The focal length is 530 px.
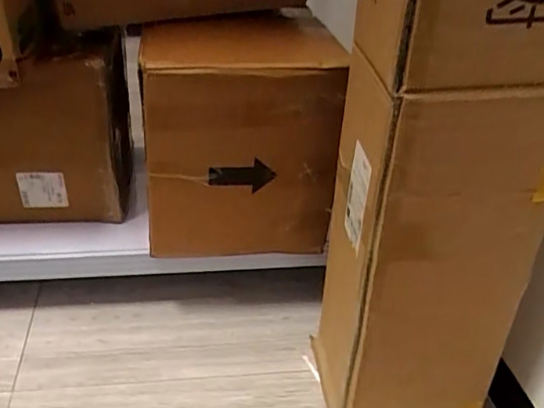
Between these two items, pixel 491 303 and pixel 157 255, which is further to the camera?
pixel 157 255

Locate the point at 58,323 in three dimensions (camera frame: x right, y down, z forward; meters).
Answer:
(-0.391, 0.217, 0.931)

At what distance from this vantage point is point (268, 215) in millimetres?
866

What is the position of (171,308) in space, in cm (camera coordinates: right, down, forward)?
(-19.2, 20.1, 99.1)

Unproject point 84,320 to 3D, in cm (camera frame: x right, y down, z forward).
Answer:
(-34.8, 21.6, 94.7)

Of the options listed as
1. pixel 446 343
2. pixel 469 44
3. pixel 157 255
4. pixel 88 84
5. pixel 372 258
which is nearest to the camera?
pixel 469 44

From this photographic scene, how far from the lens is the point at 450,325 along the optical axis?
0.68 metres

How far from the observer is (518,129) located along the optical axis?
0.54 meters

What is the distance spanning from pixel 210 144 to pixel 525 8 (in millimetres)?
440

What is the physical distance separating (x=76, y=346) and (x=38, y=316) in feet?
0.35

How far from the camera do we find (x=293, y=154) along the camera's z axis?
2.692ft

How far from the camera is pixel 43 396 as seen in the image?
2.701 feet

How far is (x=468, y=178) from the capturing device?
0.56 meters

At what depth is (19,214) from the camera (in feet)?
3.07

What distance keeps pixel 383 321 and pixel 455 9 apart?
384mm

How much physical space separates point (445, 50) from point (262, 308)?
26.04 inches

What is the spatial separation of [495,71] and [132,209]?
2.937 feet

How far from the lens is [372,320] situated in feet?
2.24

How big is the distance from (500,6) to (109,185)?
26.42 inches

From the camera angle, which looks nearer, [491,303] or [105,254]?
[491,303]

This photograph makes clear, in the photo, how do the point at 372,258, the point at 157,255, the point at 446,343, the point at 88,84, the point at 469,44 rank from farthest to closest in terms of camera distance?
the point at 157,255
the point at 88,84
the point at 446,343
the point at 372,258
the point at 469,44

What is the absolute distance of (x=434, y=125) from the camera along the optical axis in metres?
0.52

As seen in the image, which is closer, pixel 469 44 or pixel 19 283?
pixel 469 44
